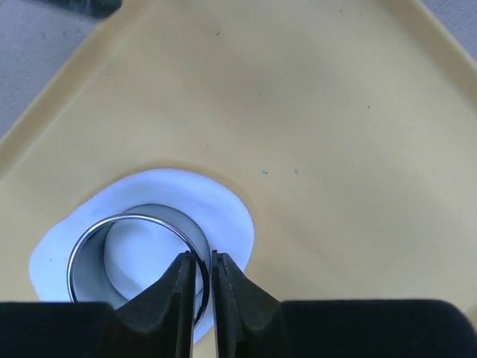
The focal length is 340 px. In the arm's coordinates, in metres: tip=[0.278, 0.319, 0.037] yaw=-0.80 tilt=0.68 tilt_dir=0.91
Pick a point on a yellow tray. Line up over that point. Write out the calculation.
Yellow tray: at (320, 101)
Where the gripper would land: (208, 241)
Offset right in the image ~ 0.051 m
Offset up in the image ~ 0.067 m
Image right, in the arm's axes = (cos(yaw), sin(yaw)) = (cos(-0.80), sin(-0.80)) = (0.697, -0.717)
Image up, in the arm's axes = (-sin(yaw), cos(yaw)) = (0.717, 0.697)
Move = offset right * image right + offset up * image up = 0.051 * (0.697, -0.717) + 0.067 * (0.717, 0.697) = (0.084, 0.010) m
Goal = tip + move = (0.278, 0.319) + (0.084, 0.010) = (0.362, 0.329) m
Length of the move = sqrt(0.084**2 + 0.010**2) = 0.085 m
Lined up before the move (within 0.02 m)? 0.085 >= 0.02, so no
